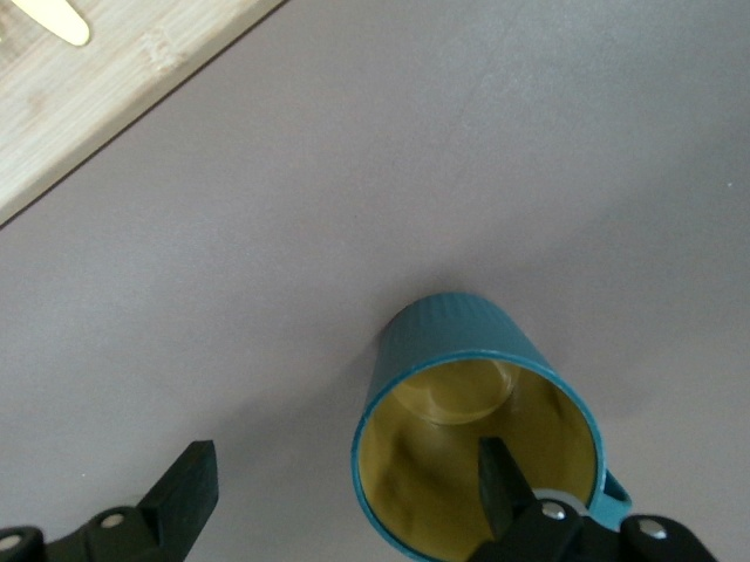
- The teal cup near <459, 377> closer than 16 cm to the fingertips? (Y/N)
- Y
